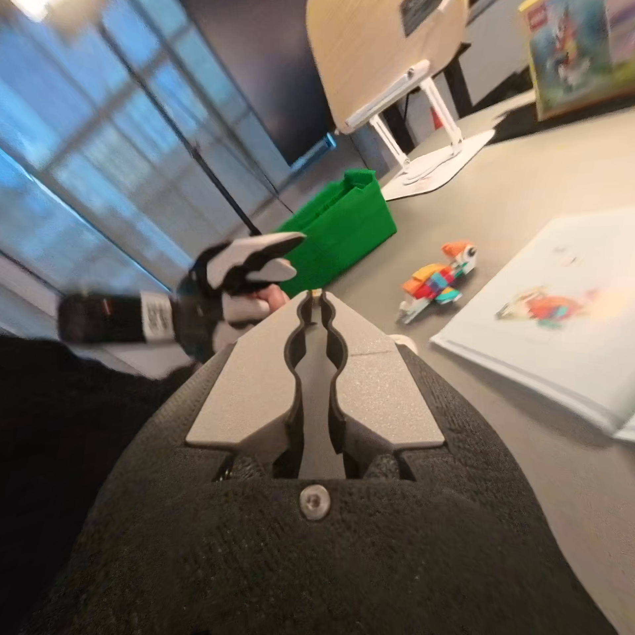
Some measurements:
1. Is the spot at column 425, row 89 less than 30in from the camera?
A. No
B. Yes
B.
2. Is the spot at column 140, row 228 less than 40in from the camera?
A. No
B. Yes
A.
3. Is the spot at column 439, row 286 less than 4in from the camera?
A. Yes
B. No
B.
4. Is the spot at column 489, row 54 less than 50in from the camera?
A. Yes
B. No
B.
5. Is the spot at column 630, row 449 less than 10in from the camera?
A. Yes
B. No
A.
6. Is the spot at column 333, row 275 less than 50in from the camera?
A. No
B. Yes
B.
